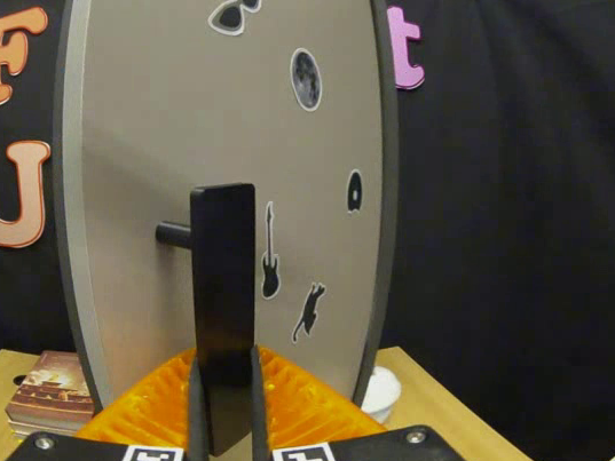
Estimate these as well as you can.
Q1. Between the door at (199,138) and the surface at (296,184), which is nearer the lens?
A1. door at (199,138)

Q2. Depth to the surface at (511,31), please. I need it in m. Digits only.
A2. 0.981

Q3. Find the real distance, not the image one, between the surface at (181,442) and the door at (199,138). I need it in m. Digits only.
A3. 0.154

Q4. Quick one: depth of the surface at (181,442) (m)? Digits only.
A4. 0.084

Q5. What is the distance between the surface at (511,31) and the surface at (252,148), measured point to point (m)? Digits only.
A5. 1.319

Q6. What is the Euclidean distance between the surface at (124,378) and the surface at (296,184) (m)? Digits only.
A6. 0.188

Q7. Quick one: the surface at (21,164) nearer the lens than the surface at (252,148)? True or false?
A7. False.

